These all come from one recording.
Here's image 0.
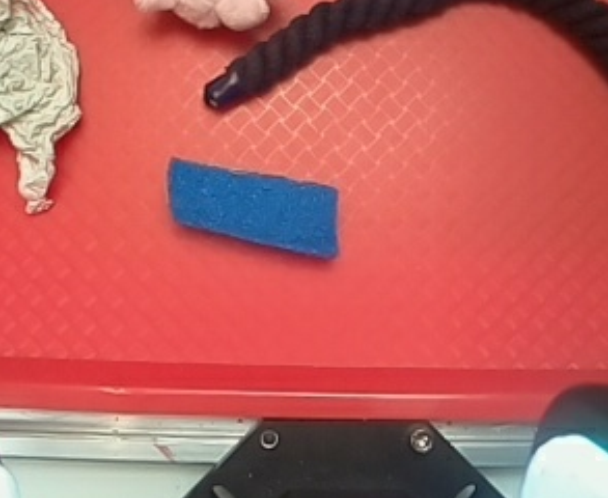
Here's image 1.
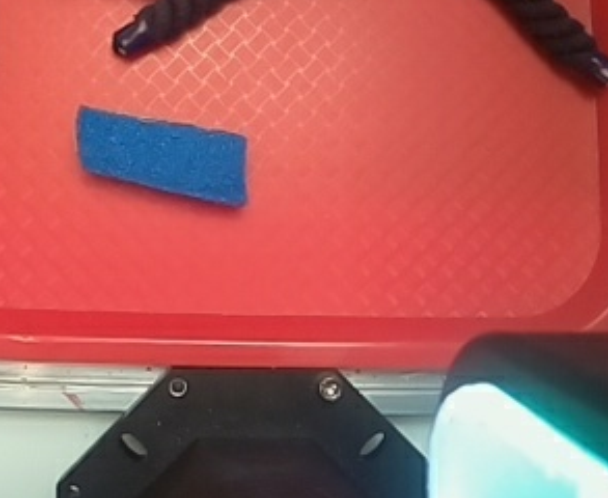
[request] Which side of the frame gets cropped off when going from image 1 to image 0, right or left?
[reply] right
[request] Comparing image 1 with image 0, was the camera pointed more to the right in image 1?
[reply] yes
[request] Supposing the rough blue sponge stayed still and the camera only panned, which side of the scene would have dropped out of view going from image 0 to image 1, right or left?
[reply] left
